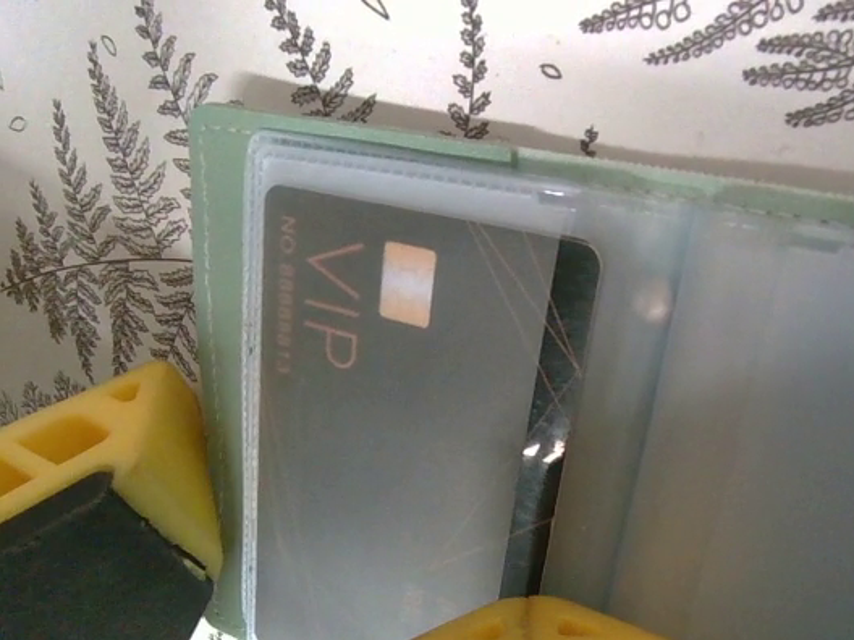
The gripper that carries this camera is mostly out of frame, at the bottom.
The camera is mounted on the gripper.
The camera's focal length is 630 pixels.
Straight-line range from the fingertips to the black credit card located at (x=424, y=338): 4.5 centimetres.
